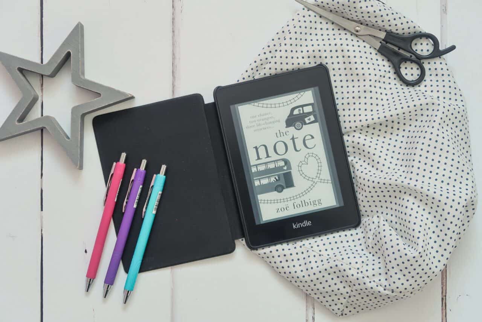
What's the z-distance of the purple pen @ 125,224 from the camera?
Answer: Around 62.8 cm.
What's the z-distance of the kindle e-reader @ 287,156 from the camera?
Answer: Around 63.5 cm.
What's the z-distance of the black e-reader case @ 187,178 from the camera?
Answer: Around 63.8 cm.
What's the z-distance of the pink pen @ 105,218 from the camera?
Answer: Around 63.1 cm.
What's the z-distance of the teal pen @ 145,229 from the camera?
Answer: Around 62.8 cm.
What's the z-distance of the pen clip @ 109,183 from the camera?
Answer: Around 63.9 cm.
